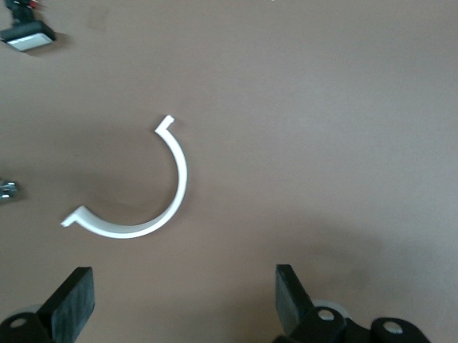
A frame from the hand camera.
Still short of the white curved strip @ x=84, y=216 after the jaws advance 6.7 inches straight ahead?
Yes

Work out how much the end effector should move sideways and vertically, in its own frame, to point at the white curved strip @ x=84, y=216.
The gripper should go 5.7 inches left and 1.4 inches down.

